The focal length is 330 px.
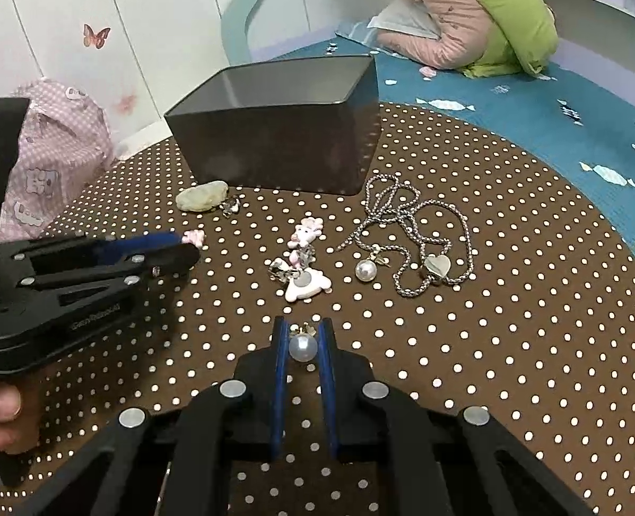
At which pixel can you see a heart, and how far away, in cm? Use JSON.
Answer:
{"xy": [437, 265], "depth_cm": 15.9}

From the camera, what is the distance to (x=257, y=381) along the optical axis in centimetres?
8.0

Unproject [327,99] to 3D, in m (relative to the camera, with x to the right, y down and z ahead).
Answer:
(0.006, -0.088, 0.169)

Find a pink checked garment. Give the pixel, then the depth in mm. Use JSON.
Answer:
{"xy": [46, 149], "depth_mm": 661}

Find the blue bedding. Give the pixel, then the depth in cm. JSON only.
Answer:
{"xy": [566, 123], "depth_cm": 69.3}

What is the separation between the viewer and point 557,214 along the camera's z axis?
17.5 centimetres

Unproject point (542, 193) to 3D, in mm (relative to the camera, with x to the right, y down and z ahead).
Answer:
(159, -44, 188)

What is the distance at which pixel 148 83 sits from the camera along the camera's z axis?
1117mm

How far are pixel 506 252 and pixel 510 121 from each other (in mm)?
791

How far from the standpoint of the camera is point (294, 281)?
0.17m

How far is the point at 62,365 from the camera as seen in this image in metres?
0.17

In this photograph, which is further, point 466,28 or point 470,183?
point 466,28

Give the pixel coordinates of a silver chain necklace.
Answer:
[413, 239]

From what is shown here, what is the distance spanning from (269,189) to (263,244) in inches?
2.13

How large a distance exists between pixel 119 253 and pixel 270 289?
3.76 inches

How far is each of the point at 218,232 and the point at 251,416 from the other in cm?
17.0

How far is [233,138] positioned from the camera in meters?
0.21

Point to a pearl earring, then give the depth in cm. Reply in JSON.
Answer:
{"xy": [302, 347], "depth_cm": 12.9}

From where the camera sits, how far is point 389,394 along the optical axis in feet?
0.24

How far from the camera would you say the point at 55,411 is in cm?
14.3

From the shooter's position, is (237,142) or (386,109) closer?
(237,142)

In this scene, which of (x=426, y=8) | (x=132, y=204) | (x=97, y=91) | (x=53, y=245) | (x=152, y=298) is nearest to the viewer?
(x=53, y=245)
